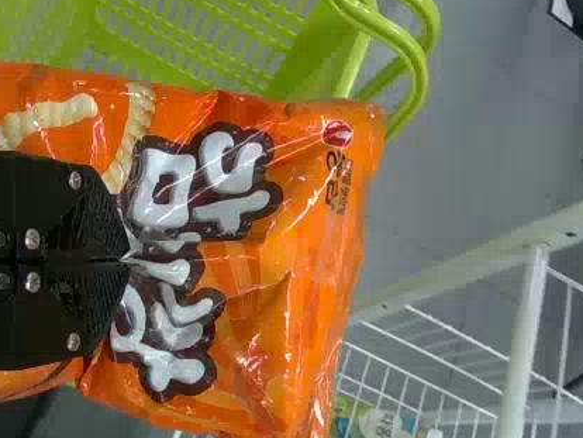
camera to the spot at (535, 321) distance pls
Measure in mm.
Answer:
287 millimetres
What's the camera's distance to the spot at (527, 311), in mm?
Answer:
290 millimetres
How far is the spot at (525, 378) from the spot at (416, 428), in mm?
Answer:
470 millimetres
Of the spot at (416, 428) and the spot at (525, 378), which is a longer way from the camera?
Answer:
the spot at (416, 428)
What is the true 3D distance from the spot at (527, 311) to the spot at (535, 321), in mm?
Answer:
7 millimetres
